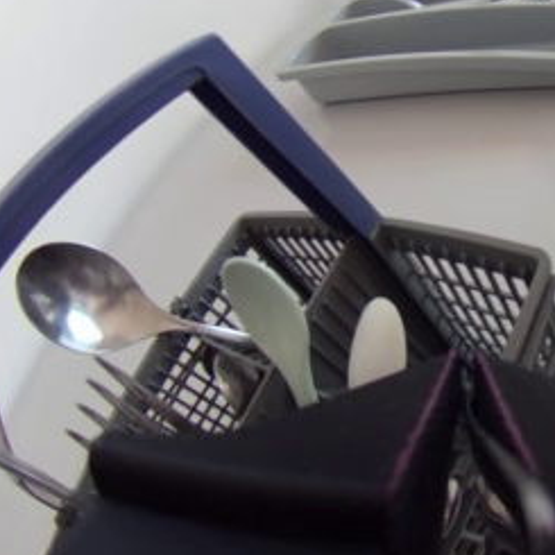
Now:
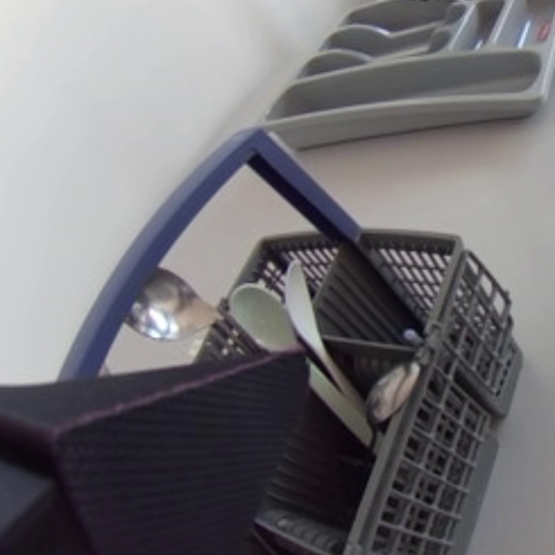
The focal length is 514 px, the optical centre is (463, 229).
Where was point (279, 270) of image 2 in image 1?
[263, 262]
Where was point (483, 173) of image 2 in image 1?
[553, 151]
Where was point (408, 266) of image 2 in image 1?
[453, 283]
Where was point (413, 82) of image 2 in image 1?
[470, 34]
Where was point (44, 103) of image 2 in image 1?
[44, 32]
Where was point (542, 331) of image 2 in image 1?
out of view
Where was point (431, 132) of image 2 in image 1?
[488, 94]
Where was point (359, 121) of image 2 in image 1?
[399, 73]
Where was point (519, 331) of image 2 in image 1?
out of view
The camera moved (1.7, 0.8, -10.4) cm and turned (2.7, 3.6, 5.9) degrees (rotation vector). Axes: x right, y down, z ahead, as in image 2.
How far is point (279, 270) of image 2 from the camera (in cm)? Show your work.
Same point in image 1: (263, 262)
Lens distortion: too large to triangulate
Estimated depth ≈ 31.9 cm
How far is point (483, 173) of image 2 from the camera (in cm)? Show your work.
Same point in image 1: (553, 151)
Lens distortion: small
Without the rotation = (553, 151) rotated by (-2.7, -3.6, -5.9) degrees = (513, 169)
Shift in x = 513 − 483 = 30 px
Pixels from centre = 513 − 463 = 50 px
Depth = (focal length × move right − pixels from centre × move ahead) ÷ shift = (514 × 1.7 − 50 × (-10.4)) ÷ 30 = (873.8 − (-520)) ÷ 30 = 1393.8 ÷ 30 = 46.5 cm
